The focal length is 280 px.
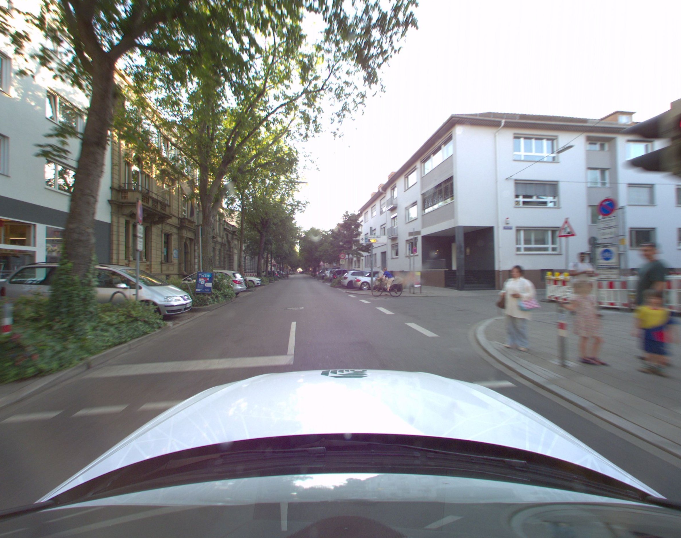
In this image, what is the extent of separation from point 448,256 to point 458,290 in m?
6.01

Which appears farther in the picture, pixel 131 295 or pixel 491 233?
pixel 491 233

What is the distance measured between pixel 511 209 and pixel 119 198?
2345 centimetres

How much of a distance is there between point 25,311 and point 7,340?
7.01ft

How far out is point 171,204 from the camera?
2214cm

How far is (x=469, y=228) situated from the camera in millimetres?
18566

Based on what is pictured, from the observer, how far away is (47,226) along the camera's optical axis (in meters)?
11.2

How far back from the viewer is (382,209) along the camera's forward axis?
34471 mm

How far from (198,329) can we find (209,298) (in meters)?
3.77

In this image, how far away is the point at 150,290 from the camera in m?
8.29

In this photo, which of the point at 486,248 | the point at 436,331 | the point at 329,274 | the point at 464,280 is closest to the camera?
the point at 436,331

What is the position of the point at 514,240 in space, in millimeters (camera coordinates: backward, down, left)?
(-17931, -1837, -11276)

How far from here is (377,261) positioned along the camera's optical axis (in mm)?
36320

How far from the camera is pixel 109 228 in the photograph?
14.9 meters

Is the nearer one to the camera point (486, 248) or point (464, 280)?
point (464, 280)

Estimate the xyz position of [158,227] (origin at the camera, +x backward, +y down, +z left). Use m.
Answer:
(-20.12, -2.98, 13.03)

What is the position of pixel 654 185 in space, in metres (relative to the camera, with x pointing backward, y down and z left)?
(-19.43, -5.78, -22.09)

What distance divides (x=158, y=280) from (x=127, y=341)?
418 centimetres

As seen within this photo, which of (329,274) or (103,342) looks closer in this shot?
(103,342)

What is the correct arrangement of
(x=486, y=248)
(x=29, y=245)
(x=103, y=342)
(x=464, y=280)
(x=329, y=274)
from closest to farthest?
(x=103, y=342) → (x=29, y=245) → (x=464, y=280) → (x=486, y=248) → (x=329, y=274)

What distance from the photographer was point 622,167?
10.2 feet

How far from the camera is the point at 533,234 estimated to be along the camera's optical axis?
18617mm

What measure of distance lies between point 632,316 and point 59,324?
365 inches
